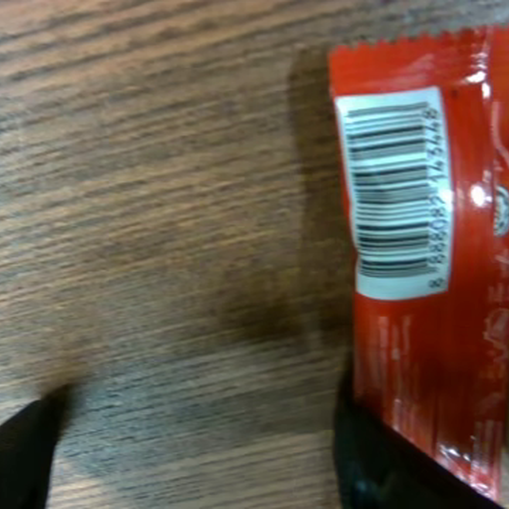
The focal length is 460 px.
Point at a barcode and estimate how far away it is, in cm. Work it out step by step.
Location: (392, 122)
Opposite edges: (351, 200), (452, 188)
Size in the image = sqrt((452 - 351)^2 + (200 - 188)^2) = 102 px
True size: about 1.5 cm
Distance from the camera = focal length * true size / size in the image = 460 * 1.5 / 102 = 6.8 cm
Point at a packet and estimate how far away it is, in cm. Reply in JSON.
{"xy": [423, 89], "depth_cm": 6.5}
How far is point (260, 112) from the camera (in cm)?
7.6
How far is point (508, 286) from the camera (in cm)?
7.6
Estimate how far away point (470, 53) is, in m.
0.06
